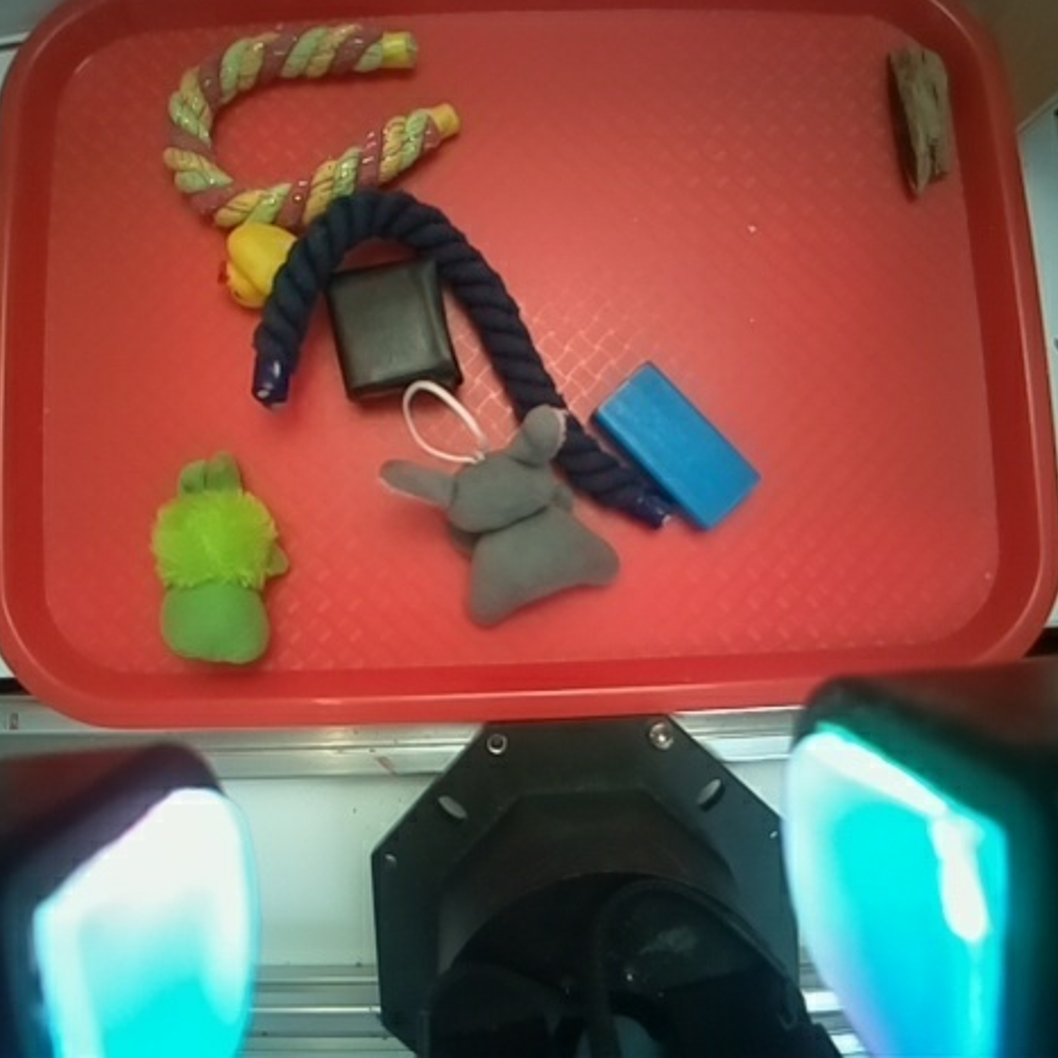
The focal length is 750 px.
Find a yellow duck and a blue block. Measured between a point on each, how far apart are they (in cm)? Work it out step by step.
Yellow duck: pixel (257, 259), depth ≈ 26.1 cm
Blue block: pixel (678, 445), depth ≈ 27.2 cm
Gap across the image ≈ 16.4 cm
Depth gap = 27.2 - 26.1 = 1.1 cm
Straight-line distance = √(gap across the image² + depth gap²) = √(16.4² + 1.1²) = 16.4 cm
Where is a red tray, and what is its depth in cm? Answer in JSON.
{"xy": [834, 630], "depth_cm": 28.5}
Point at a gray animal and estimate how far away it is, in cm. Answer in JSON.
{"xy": [510, 524], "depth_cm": 25.1}
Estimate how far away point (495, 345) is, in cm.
26.9
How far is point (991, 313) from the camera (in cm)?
29.1
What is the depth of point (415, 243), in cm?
26.9
